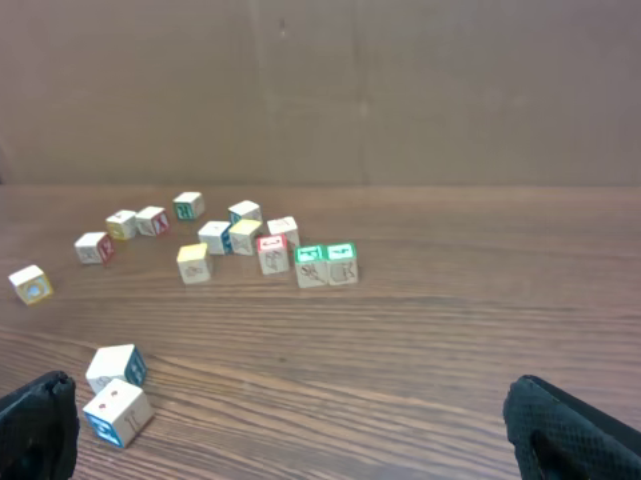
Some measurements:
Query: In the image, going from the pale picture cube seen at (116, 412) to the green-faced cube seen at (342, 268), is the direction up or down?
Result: up
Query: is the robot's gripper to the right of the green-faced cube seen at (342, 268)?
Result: no
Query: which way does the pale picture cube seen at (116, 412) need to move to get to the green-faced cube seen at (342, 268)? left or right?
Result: right
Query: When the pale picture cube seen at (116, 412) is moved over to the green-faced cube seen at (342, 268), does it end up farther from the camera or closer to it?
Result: farther
